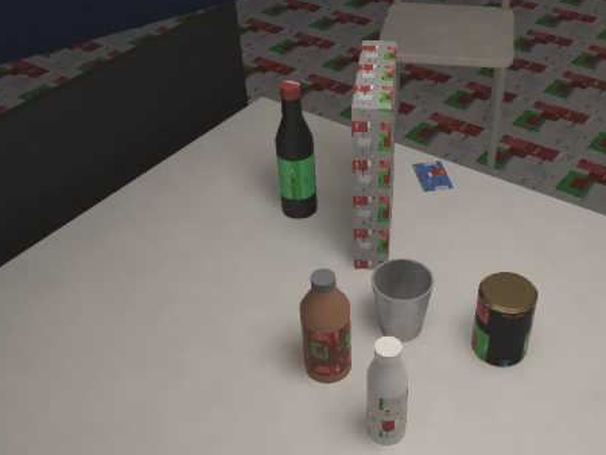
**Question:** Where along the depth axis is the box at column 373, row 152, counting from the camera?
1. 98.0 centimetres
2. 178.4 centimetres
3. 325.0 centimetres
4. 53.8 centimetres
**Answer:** 1

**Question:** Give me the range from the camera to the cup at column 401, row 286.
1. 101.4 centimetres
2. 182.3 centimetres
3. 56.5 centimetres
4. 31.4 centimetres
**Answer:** 1

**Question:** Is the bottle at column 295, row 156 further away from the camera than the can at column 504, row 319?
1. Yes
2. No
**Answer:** 1

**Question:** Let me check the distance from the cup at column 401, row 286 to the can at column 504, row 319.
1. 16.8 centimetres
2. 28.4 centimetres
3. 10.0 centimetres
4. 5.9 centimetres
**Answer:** 1

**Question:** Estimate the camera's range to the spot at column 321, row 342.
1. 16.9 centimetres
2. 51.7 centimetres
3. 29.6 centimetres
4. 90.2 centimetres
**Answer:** 4

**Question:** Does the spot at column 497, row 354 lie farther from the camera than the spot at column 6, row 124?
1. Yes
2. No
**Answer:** 2

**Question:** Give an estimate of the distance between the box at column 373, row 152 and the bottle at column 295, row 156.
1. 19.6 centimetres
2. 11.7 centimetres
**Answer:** 1

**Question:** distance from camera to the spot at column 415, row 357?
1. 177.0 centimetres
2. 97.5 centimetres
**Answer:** 2

